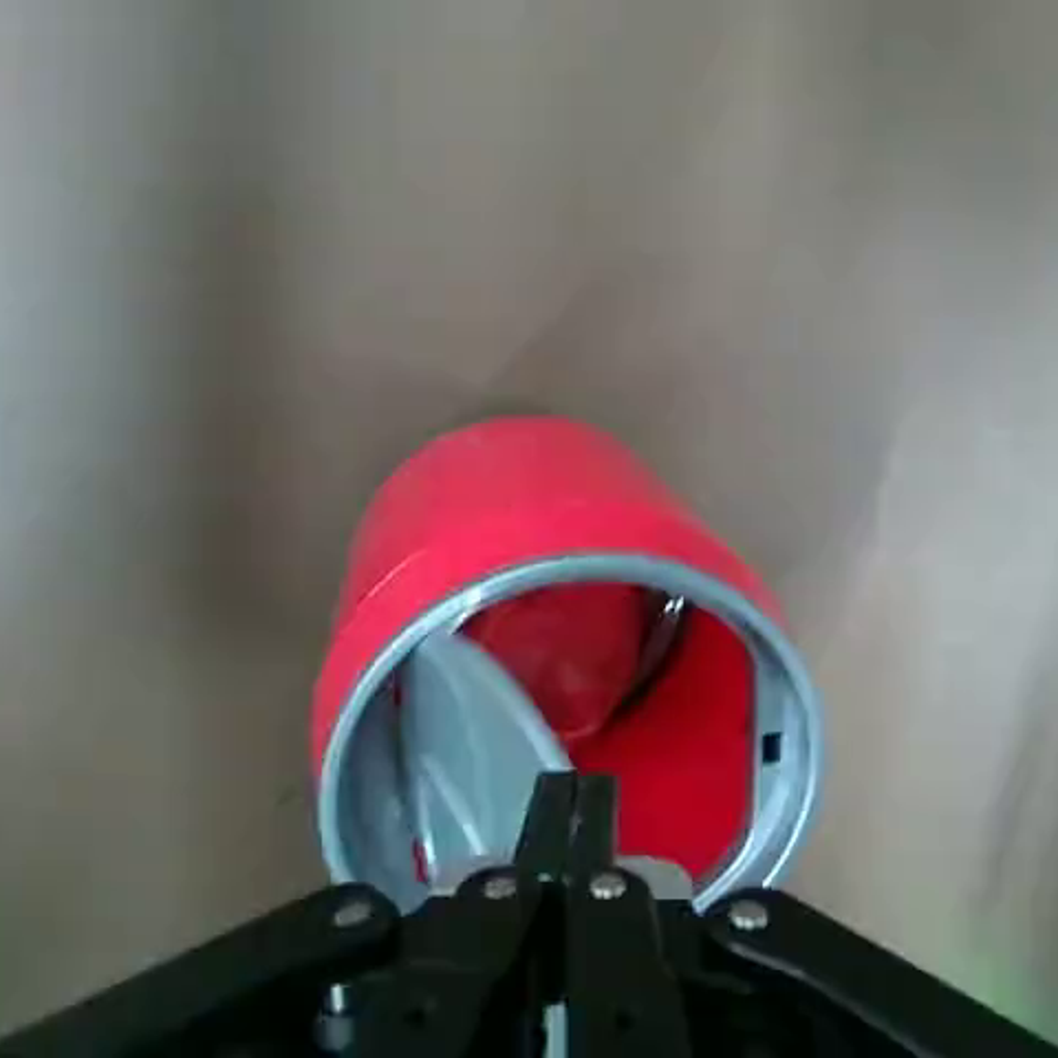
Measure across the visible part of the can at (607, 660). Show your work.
Actual size ≈ 15.4 cm
Edge pixels: (324, 663), (800, 659)
Size in pixels = √((800 − 324)² + (663 − 659)²) = 476 px
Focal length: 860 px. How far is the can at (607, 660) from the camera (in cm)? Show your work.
Depth = focal length × actual size / size in pixels = 860 × 15.4 / 476 = 27.8 cm
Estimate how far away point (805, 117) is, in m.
0.43
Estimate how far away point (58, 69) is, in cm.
36.2
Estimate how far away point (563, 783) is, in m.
0.15
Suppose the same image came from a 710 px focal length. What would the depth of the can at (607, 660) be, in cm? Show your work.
Depth = focal length × actual size / size in pixels = 710 × 15.4 / 476 = 23.0 cm
